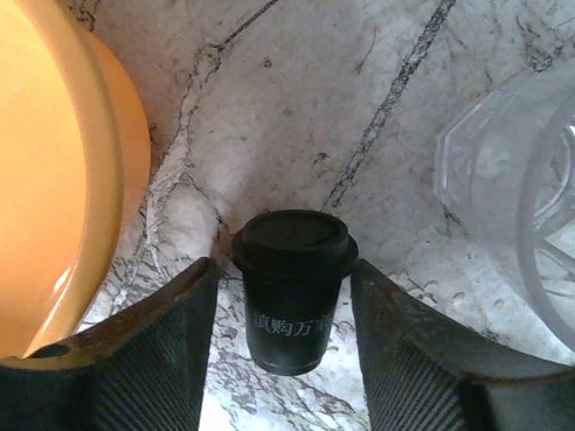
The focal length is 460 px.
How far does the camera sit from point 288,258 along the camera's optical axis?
120mm

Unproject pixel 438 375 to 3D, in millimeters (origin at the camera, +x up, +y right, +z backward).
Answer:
(-23, 22, -65)

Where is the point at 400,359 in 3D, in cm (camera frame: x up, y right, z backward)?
(-2.7, 2.1, -8.6)

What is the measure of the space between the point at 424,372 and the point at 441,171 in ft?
0.292

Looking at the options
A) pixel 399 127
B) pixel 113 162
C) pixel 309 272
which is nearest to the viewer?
pixel 113 162

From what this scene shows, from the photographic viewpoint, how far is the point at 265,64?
0.139 meters

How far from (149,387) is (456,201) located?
111 mm

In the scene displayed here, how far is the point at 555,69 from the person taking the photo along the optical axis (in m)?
0.139

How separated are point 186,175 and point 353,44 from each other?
0.066 meters

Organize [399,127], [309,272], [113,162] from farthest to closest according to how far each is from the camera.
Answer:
[399,127] > [309,272] > [113,162]

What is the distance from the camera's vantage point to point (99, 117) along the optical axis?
81 mm

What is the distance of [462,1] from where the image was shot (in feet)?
0.445

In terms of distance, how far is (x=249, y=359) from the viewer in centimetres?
16.0

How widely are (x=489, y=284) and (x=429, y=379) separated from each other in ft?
0.319

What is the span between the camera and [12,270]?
14.8 centimetres

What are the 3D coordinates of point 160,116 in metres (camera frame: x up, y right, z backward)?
(0.031, -0.040, -0.143)

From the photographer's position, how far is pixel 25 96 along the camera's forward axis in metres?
0.136

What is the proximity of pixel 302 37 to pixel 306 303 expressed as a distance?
0.079 metres

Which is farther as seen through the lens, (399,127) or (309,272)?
(399,127)

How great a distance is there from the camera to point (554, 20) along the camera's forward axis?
0.449 feet

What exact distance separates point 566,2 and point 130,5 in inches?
5.16

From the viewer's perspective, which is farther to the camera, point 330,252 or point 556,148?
point 556,148

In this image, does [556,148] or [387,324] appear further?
[556,148]
